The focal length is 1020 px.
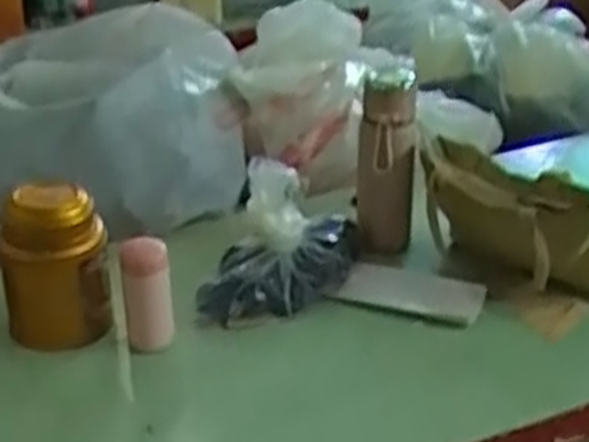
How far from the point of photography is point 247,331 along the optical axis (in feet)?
3.663

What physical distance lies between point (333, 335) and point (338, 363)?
0.135 ft

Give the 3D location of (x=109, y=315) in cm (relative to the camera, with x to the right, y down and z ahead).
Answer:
(-21.2, 10.7, 116.2)

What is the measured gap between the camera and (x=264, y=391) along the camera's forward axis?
104.9 cm

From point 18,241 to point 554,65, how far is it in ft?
3.044

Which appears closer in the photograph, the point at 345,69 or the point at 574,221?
the point at 574,221

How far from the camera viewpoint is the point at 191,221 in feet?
4.445

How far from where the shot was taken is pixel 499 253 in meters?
1.152

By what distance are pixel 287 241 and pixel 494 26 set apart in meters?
0.789

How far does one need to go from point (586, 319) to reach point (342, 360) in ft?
0.929

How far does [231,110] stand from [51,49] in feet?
1.116

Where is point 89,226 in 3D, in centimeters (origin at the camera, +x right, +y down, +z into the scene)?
(-22.4, 0.6, 110.9)

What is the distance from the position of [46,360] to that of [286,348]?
0.839ft

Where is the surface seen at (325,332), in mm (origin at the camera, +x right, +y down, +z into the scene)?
(34, 122, 1116)

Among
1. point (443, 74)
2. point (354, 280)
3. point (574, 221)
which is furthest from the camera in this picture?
point (443, 74)

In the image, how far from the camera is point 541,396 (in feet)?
3.485

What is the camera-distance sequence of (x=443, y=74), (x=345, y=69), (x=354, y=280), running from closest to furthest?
(x=354, y=280)
(x=345, y=69)
(x=443, y=74)

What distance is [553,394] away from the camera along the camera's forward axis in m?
1.066

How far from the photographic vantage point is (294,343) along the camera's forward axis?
1.101 metres

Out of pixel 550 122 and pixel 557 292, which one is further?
pixel 550 122

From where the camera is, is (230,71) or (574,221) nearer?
(574,221)

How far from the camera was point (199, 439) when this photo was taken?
98.7cm

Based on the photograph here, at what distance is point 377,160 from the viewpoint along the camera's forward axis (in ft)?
4.051
